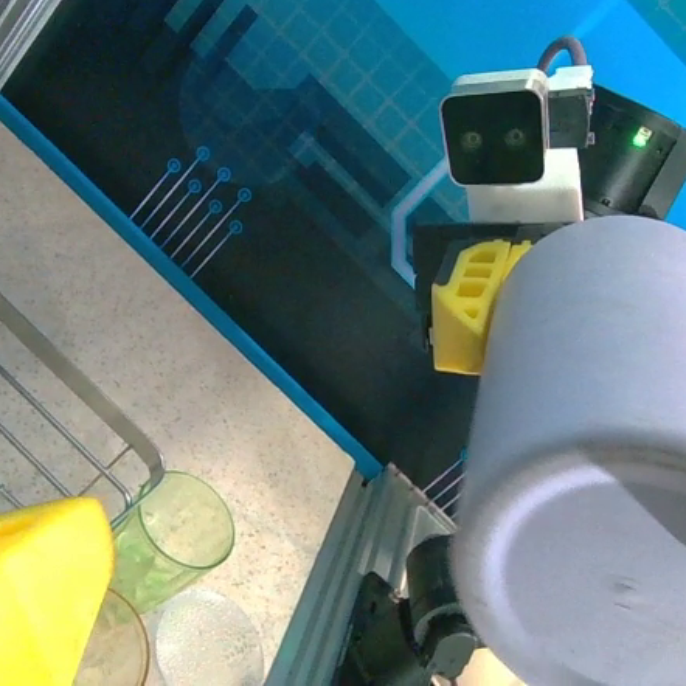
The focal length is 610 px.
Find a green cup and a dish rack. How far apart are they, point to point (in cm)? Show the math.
Green cup: pixel (174, 537), depth ≈ 40.8 cm
Dish rack: pixel (8, 426), depth ≈ 43.9 cm
Gap in the image plane ≈ 15.1 cm
Depth gap = 43.9 - 40.8 = 3.1 cm
Distance = √(gap in the image plane² + depth gap²) = √(15.1² + 3.1²) = 15.4 cm
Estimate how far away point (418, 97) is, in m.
0.710
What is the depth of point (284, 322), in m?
0.800
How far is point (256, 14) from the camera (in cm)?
71.1
